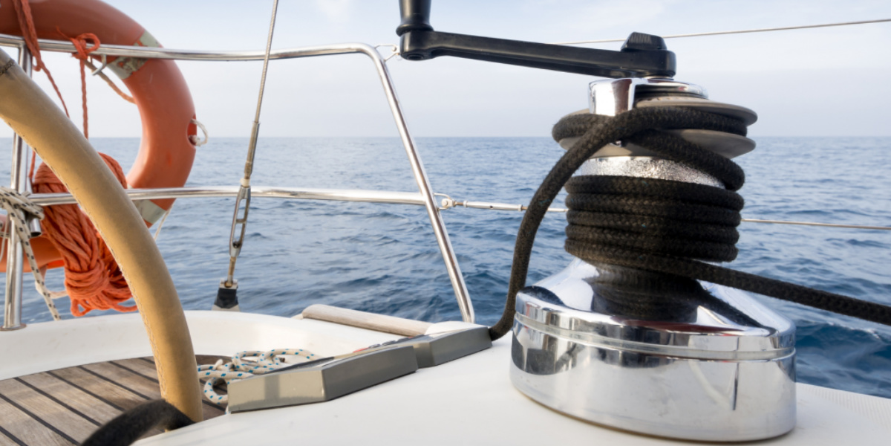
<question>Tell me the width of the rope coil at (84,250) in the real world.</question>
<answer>Close to 0.18 m.</answer>
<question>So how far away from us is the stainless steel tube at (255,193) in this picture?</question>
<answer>Depth: 1.46 m.</answer>
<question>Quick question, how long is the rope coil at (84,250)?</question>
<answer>It's 0.36 m long.</answer>
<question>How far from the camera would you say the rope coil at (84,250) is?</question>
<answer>Roughly 1.52 m from the viewpoint.</answer>
